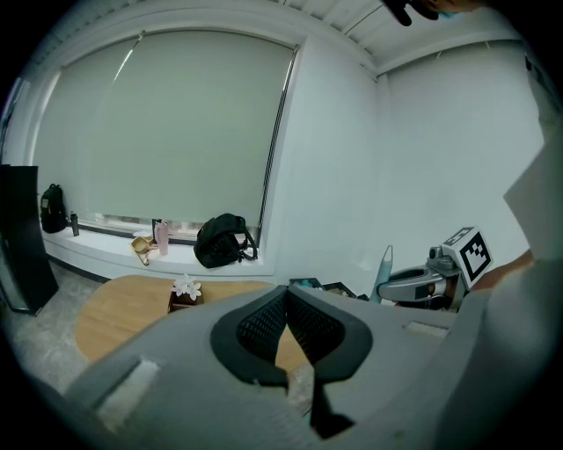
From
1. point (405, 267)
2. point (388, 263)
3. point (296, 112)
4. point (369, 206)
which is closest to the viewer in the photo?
point (388, 263)

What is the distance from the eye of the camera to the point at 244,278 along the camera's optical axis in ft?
3.193

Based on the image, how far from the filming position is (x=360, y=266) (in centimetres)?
131.9

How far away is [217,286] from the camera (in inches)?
23.40

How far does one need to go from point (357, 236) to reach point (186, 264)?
1565mm

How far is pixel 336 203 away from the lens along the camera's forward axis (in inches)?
43.18

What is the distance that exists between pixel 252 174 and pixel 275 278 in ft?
2.897

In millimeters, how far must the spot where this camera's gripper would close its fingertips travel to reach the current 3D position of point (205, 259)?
885

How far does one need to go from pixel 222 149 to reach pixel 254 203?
0.500 m

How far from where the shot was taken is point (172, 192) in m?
0.834

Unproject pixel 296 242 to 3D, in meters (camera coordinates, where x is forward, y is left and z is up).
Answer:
(1.041, -0.097, -0.154)

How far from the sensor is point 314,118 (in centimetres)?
85.1

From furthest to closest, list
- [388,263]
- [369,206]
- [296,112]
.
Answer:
[369,206] → [296,112] → [388,263]

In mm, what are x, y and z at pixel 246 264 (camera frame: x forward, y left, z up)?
(984, 285, -321)

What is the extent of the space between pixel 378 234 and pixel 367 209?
28.2cm

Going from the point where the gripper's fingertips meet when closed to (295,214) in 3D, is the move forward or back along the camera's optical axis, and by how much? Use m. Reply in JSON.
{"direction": "forward", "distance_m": 0.871}

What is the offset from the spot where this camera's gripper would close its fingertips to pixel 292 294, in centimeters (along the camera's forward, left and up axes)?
(-1.4, 0.1, -0.3)

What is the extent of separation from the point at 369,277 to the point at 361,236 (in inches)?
17.52

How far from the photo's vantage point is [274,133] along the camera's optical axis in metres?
0.991

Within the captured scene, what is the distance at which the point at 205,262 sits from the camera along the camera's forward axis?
796mm

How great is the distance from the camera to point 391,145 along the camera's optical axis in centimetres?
103.0

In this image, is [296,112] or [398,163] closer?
[296,112]

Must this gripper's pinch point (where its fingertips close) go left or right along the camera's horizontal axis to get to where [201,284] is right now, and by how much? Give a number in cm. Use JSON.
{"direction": "left", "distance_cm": 42.3}

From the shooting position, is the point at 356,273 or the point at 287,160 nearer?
the point at 287,160

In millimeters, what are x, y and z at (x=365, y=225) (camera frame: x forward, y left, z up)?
(1311, -885, -30)

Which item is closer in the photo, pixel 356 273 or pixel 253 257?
pixel 253 257

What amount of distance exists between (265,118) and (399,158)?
1302 mm
